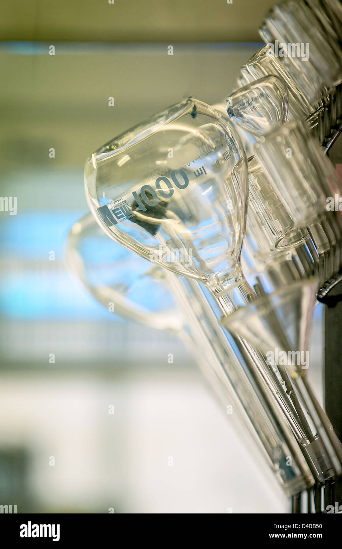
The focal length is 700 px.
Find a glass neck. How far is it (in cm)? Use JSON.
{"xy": [233, 293], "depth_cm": 51.8}
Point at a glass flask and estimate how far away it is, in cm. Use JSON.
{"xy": [186, 214], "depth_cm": 50.5}
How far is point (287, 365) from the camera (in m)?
0.502
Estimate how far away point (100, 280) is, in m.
0.671
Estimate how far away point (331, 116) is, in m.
0.565
